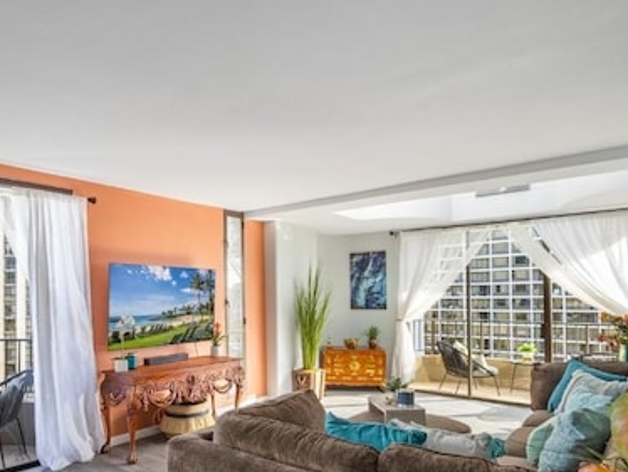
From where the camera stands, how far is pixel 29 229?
3445mm

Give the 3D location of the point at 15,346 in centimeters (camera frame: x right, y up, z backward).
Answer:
(-304, -112, -422)

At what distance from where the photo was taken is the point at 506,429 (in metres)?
5.10

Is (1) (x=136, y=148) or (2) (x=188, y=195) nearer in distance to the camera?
(1) (x=136, y=148)

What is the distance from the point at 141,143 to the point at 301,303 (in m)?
3.73

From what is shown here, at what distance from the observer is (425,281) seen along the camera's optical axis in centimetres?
685

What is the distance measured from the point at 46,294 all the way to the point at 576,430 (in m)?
3.53

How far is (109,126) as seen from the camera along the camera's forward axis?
278cm

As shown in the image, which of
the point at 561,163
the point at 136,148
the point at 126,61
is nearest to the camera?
the point at 126,61

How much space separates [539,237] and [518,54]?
4.32 m

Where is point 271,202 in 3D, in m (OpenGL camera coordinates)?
(-0.53, 0.36, -5.40)

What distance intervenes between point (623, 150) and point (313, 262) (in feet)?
12.7

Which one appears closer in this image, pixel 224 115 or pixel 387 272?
pixel 224 115

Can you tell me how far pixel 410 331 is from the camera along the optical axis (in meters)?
7.02

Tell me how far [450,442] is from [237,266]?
3.87 meters

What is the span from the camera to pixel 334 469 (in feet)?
5.43

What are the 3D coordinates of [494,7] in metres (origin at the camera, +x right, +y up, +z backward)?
(0.63, 0.82, -1.98)

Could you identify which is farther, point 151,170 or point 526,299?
point 526,299

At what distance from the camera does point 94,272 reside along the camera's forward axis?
3955 millimetres

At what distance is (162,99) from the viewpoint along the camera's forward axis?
2.48 meters

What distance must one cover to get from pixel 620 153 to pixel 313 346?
3782mm

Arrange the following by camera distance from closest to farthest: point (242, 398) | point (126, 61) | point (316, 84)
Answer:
1. point (126, 61)
2. point (316, 84)
3. point (242, 398)

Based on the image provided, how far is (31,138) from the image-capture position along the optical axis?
287 centimetres
